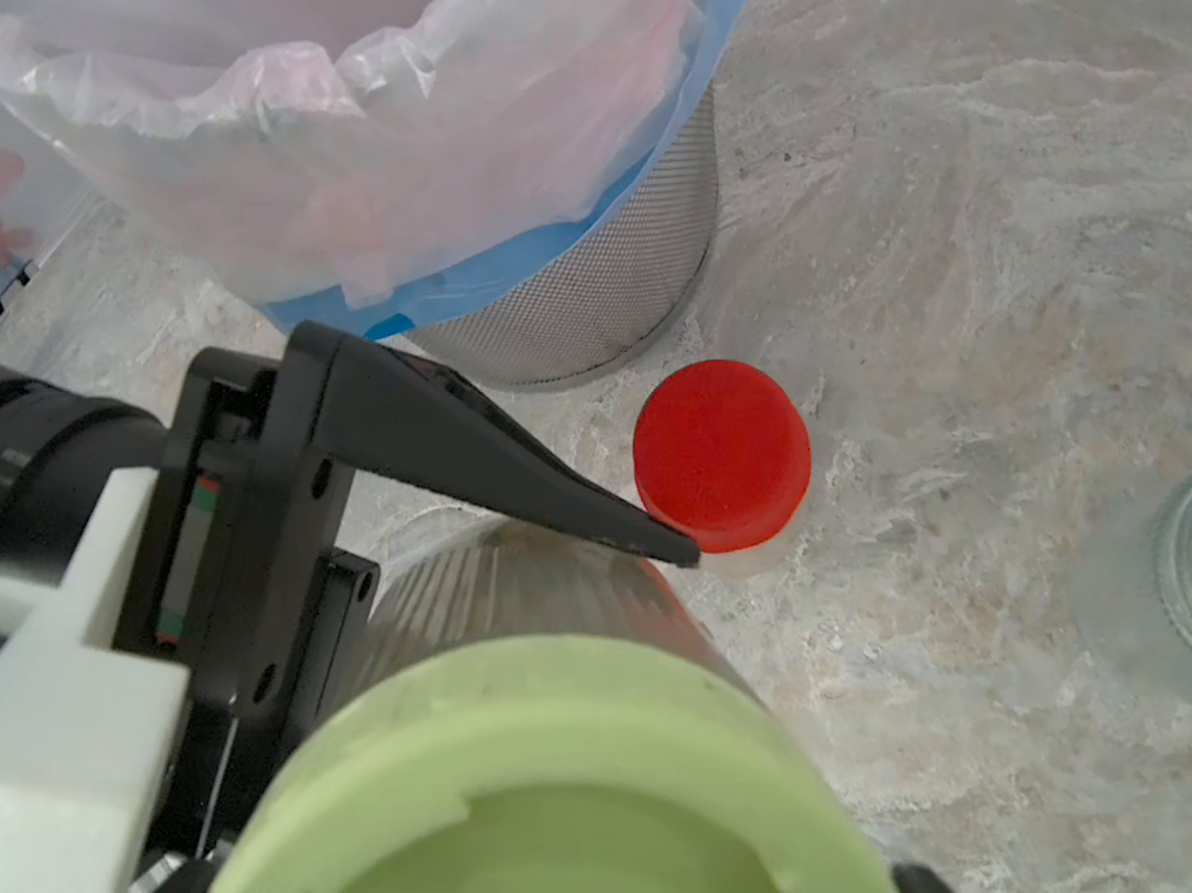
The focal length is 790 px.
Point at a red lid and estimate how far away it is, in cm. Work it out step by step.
Pixel: (725, 458)
Edges: (648, 400), (797, 507)
Size in the image = sqrt((797 - 648)^2 + (507 - 400)^2) = 183 px
Physical size: about 7.1 cm
Distance = focal length * physical size / size in the image = 790 * 7.1 / 183 = 30.7 cm
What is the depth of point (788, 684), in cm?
40.3
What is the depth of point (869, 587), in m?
0.40
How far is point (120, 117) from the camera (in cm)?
21.0
